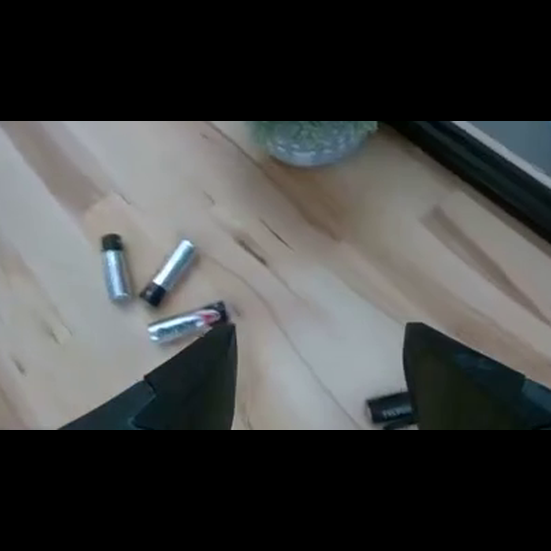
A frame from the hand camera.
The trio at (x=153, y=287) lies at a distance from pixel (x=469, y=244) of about 0.209 metres.
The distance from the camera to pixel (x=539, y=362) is 0.257 metres.
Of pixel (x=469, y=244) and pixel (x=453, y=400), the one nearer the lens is pixel (x=453, y=400).
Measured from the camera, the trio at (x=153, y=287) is 0.283 metres away.
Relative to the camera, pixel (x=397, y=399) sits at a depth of 0.247 metres.
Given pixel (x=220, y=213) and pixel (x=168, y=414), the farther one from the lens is pixel (x=220, y=213).
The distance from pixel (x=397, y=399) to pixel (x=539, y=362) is 0.089 metres.
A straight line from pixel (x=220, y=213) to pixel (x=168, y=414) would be 0.261 metres long.
